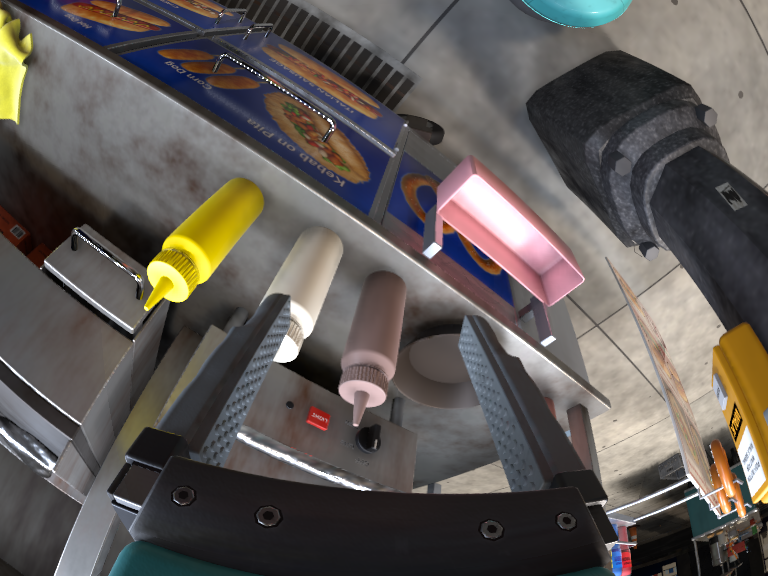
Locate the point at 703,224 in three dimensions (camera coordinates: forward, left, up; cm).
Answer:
(45.3, -56.1, 11.2)

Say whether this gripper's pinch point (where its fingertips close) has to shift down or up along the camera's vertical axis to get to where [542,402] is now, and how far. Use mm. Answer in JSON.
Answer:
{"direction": "down", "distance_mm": 21}

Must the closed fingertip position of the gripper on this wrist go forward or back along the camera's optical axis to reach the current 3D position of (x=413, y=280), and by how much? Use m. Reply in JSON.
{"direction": "forward", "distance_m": 0.296}

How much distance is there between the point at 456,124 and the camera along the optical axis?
117.1cm

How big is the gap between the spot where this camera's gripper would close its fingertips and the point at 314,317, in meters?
0.188

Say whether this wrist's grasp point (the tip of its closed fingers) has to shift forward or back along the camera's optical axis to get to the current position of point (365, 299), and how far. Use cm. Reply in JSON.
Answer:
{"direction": "forward", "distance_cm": 25.2}

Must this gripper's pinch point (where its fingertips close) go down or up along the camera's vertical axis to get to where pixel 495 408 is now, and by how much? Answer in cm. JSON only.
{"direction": "down", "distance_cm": 2.5}

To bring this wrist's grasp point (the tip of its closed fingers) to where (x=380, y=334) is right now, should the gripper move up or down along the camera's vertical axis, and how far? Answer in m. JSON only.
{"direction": "down", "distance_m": 0.033}

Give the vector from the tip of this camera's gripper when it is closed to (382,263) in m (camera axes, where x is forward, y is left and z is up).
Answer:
(0.285, -0.002, 0.046)

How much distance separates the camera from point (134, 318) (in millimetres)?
345

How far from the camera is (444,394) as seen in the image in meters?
0.579

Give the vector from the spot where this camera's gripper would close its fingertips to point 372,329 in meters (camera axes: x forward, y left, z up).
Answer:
(0.209, 0.009, -0.028)

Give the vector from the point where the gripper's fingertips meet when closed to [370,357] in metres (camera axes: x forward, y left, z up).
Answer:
(0.184, 0.010, -0.053)

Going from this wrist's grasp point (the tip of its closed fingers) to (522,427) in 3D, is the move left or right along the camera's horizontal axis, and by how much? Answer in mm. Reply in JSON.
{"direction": "right", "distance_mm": 43}

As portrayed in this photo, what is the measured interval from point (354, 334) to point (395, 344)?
0.045 metres

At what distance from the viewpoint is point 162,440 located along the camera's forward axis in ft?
0.214

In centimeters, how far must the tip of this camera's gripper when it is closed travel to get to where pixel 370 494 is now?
11.4

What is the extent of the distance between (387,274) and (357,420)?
0.193 metres

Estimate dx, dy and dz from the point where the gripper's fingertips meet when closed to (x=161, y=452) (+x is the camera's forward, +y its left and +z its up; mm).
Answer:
(-105, 45, -20)
